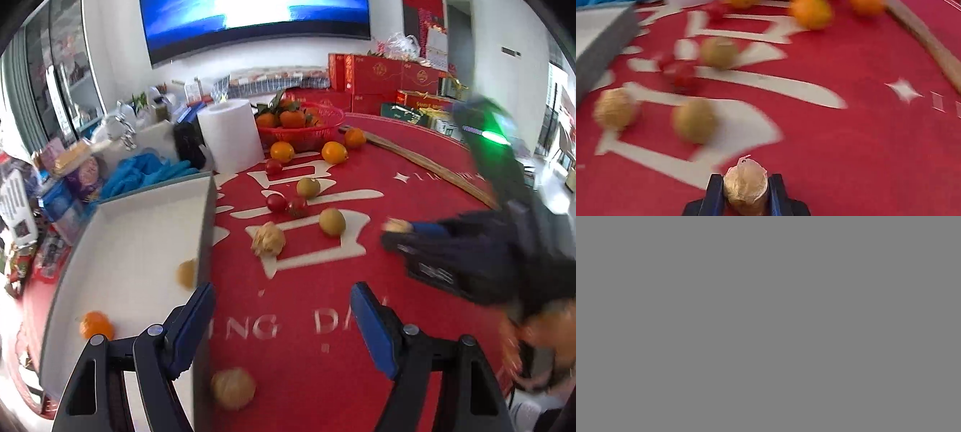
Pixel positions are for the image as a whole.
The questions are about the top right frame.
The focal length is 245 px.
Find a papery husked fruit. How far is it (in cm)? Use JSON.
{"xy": [746, 194], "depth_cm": 10.3}
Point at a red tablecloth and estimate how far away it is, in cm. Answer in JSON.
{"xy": [882, 164], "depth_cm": 12.8}
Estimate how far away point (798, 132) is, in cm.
14.8
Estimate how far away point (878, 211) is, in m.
0.11
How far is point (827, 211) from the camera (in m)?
0.12
